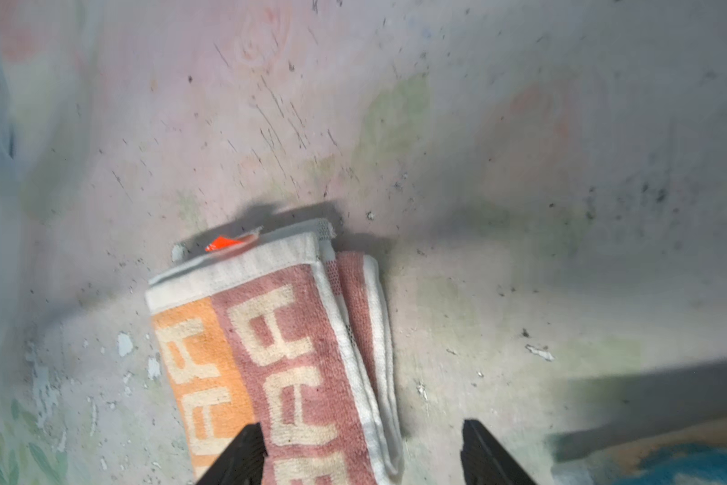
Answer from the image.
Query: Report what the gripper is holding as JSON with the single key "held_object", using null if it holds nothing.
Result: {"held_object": null}
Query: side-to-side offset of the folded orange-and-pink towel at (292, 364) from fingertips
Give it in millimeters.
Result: left 33
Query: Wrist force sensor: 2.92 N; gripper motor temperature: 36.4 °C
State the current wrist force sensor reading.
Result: 2.92 N
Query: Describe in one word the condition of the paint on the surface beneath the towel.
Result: Chipped
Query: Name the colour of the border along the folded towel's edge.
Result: White
